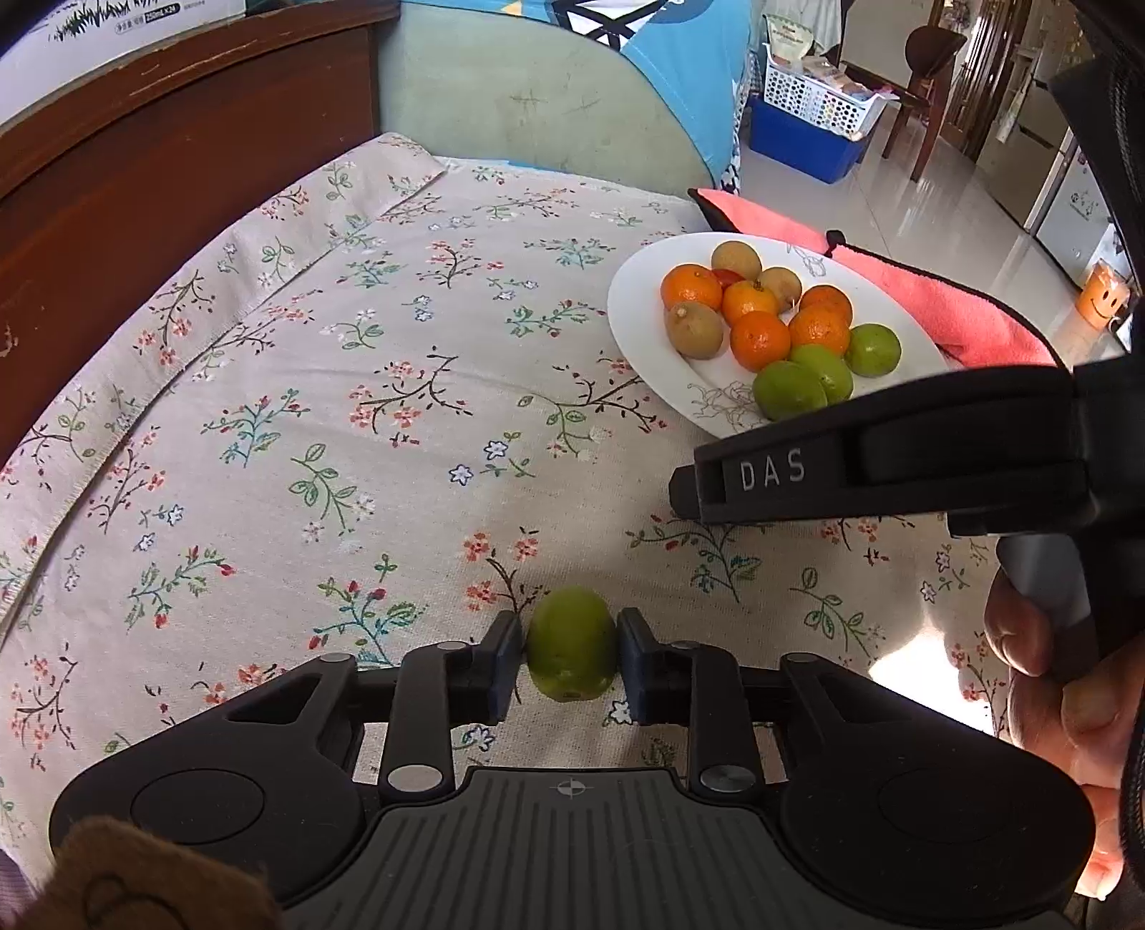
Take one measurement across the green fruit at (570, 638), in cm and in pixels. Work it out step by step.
Real size ≈ 3.2 cm
Endpoints: (567, 586), (575, 701)
Size in the image = √((575 - 567)² + (701 - 586)²) = 115 px
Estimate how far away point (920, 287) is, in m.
0.289
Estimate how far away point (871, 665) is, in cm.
17.2
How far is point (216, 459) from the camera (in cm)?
19.9
